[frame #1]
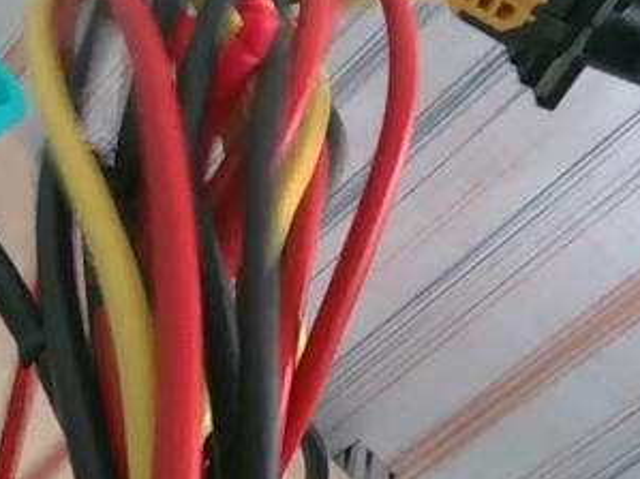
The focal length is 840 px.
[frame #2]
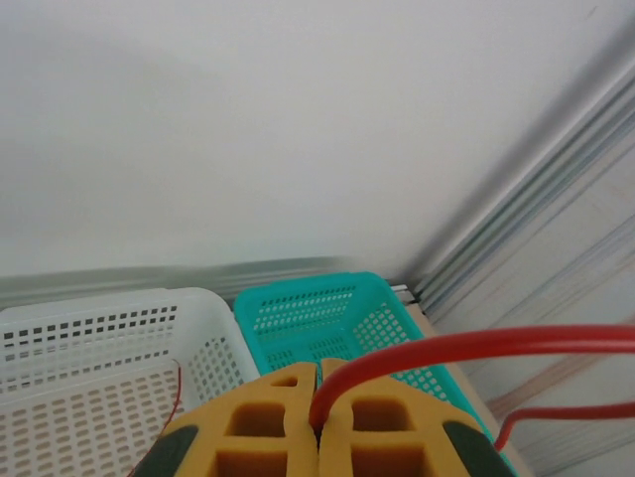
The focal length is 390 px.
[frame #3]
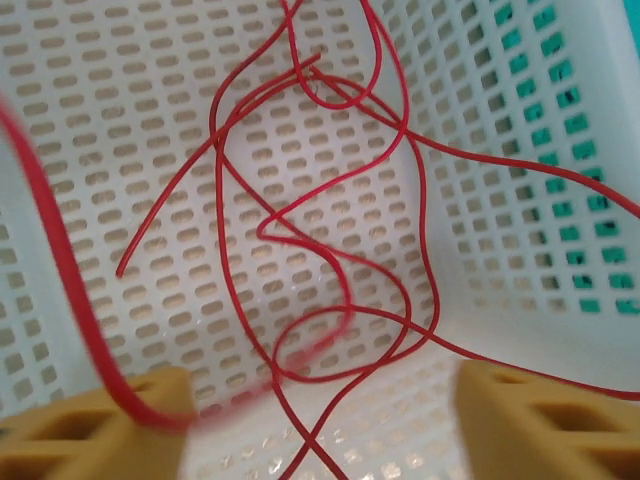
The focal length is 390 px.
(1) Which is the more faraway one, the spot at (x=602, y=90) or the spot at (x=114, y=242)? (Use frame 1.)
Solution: the spot at (x=602, y=90)
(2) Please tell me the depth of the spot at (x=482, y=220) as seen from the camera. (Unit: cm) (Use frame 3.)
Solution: 19.4 cm
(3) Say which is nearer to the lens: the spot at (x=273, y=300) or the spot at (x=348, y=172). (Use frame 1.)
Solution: the spot at (x=273, y=300)
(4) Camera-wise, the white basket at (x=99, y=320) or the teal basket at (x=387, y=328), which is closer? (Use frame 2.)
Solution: the white basket
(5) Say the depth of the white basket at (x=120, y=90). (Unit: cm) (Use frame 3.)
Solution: 18.7 cm
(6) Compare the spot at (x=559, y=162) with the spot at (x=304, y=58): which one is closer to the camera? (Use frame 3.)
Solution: the spot at (x=559, y=162)
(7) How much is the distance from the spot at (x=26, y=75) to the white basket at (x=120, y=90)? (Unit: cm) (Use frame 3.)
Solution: 4.0 cm
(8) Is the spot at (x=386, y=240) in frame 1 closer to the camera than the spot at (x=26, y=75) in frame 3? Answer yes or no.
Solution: no
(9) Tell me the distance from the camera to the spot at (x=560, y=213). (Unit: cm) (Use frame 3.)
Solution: 16.1 cm
